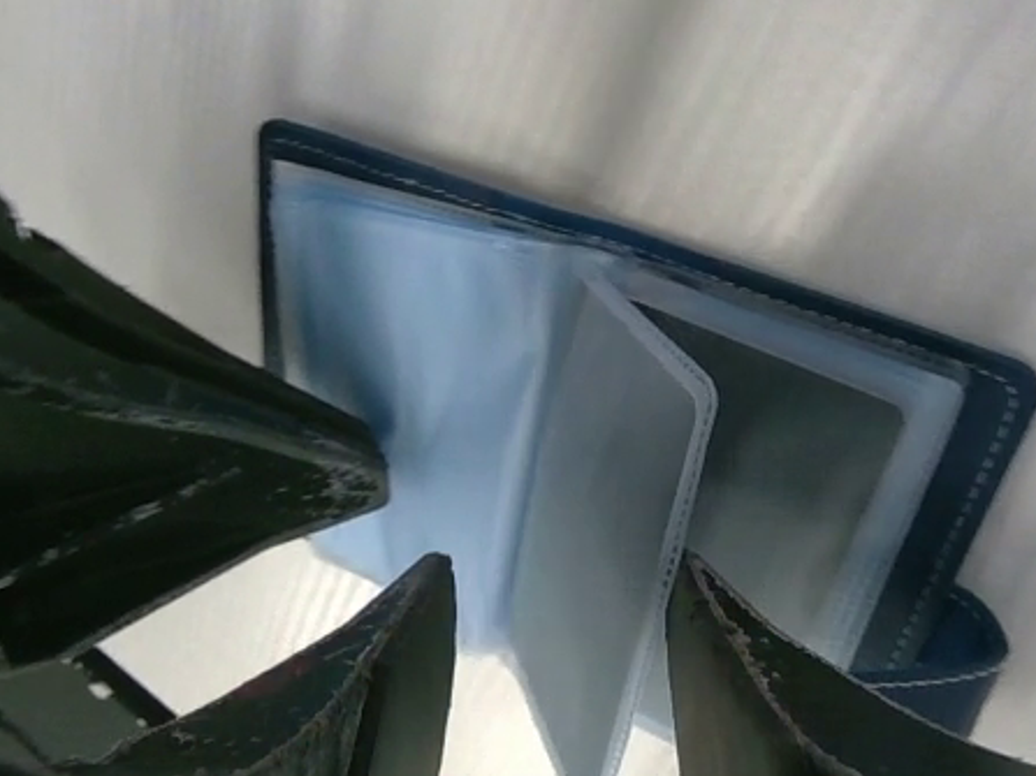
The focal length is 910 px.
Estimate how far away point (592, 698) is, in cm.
16.3
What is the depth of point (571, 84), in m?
0.163
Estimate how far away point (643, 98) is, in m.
0.158
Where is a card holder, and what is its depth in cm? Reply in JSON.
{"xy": [596, 399], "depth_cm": 16.3}
